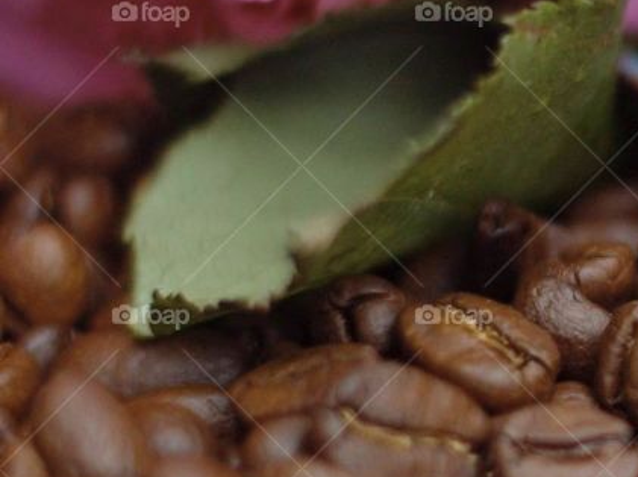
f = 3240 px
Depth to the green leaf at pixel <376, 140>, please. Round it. 22 centimeters
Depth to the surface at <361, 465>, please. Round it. 19 centimeters
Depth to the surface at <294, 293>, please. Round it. 21 centimeters
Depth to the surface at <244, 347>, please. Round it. 21 centimeters
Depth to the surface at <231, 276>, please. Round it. 21 centimeters
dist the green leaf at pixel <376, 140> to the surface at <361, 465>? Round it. 4 centimeters
